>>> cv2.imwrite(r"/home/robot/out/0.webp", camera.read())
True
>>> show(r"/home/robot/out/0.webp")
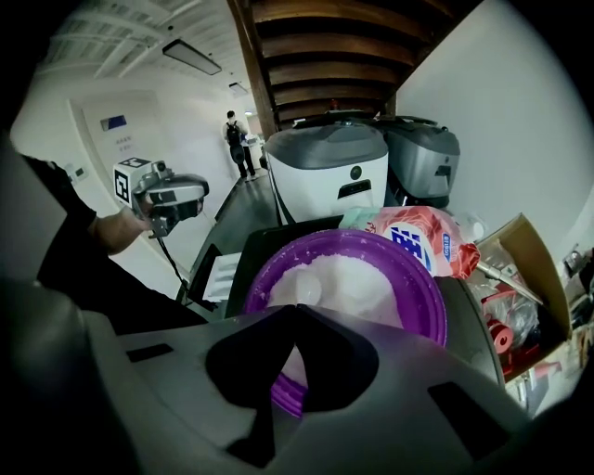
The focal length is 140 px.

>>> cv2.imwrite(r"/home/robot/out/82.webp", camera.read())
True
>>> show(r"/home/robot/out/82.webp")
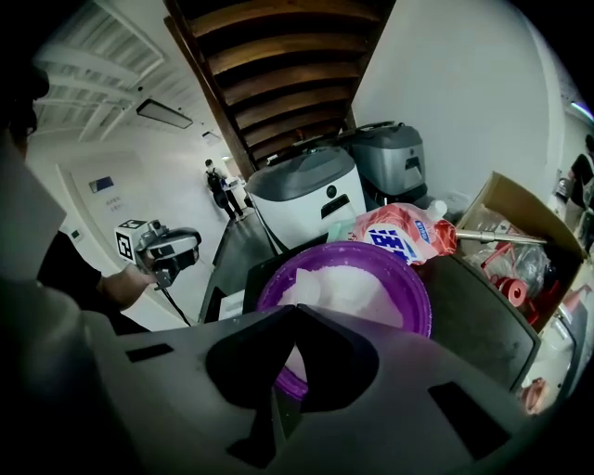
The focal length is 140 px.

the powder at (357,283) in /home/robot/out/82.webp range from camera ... 18 centimeters
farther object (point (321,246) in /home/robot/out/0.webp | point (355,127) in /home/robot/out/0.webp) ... point (355,127) in /home/robot/out/0.webp
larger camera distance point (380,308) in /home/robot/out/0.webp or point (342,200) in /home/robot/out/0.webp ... point (342,200) in /home/robot/out/0.webp
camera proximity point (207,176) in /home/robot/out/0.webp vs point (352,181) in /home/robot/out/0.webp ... point (352,181) in /home/robot/out/0.webp
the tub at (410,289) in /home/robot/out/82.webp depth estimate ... 11 centimeters
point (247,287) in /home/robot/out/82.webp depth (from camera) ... 40 centimeters
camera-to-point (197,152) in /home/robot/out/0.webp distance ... 178 centimeters
